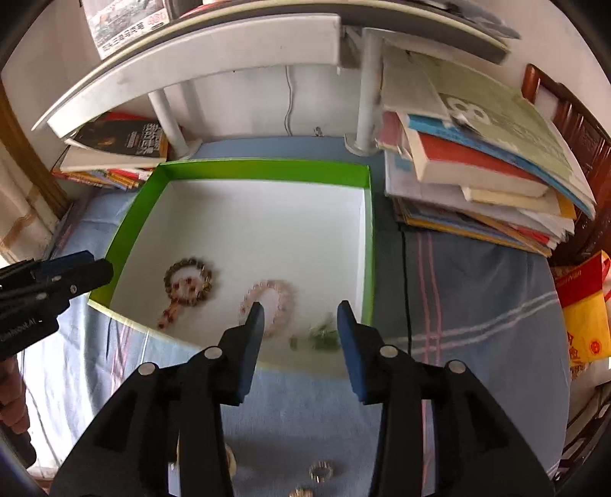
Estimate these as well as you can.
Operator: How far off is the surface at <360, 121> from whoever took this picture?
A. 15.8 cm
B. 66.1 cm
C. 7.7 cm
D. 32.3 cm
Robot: D. 32.3 cm
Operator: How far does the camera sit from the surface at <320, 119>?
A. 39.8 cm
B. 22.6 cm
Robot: A. 39.8 cm
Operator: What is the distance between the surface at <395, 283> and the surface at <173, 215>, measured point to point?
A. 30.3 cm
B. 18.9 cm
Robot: A. 30.3 cm
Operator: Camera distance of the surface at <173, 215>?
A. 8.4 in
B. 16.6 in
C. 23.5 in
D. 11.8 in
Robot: D. 11.8 in
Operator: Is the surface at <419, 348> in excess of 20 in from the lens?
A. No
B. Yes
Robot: A. No
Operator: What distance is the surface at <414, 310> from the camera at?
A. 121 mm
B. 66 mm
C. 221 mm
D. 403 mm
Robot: C. 221 mm
